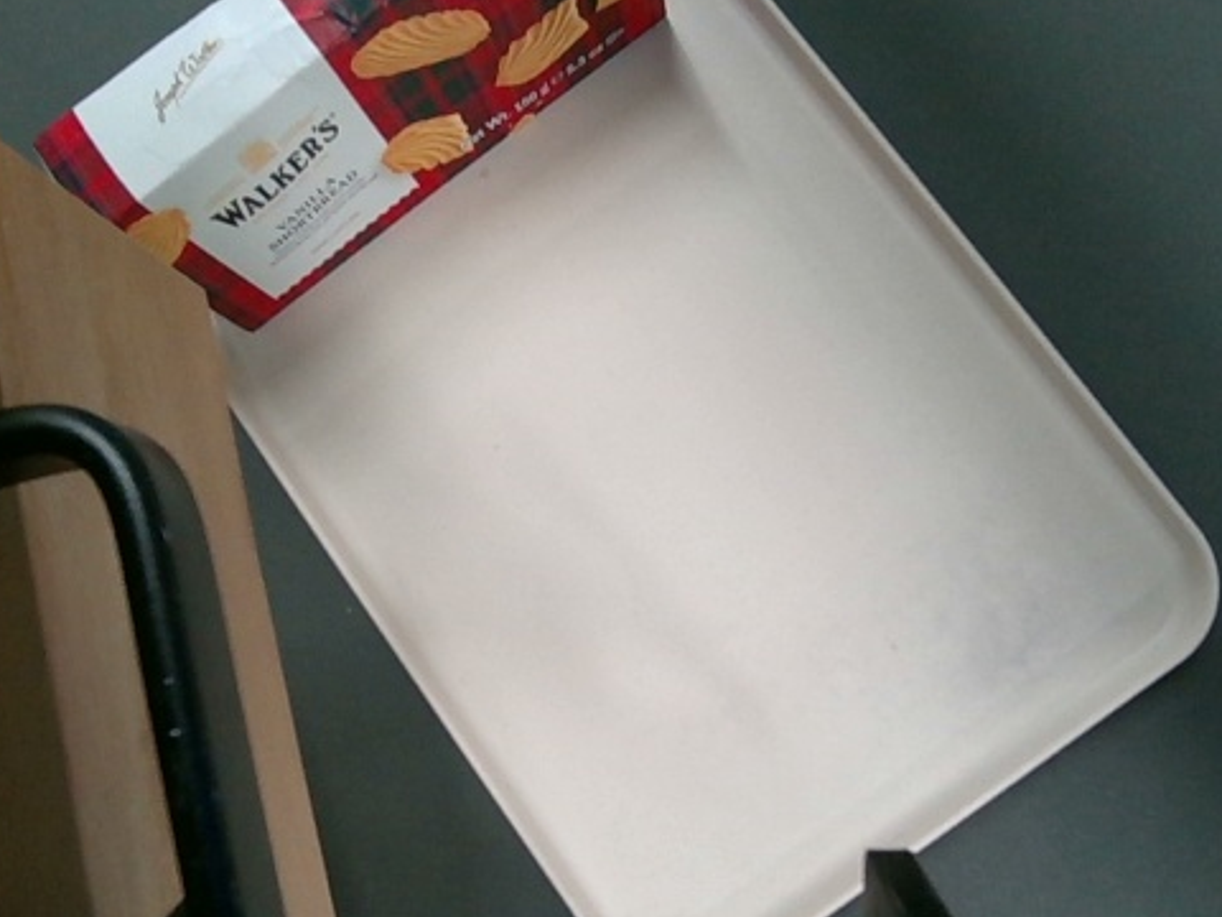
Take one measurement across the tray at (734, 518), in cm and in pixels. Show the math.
Actual span ≈ 31.3 cm
Opposite edges: (456, 185), (959, 816)
Span in the image = √((959 - 456)² + (816 - 185)²) = 807 px
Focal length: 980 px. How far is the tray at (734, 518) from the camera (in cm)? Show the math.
Depth = focal length · actual span / span in the image = 980 · 31.3 / 807 = 38.0 cm
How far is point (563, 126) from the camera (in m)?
0.394
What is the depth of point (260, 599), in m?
0.248
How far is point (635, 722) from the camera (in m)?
0.375
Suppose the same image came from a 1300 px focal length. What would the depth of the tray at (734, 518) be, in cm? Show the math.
Depth = focal length · actual span / span in the image = 1300 · 31.3 / 807 = 50.4 cm
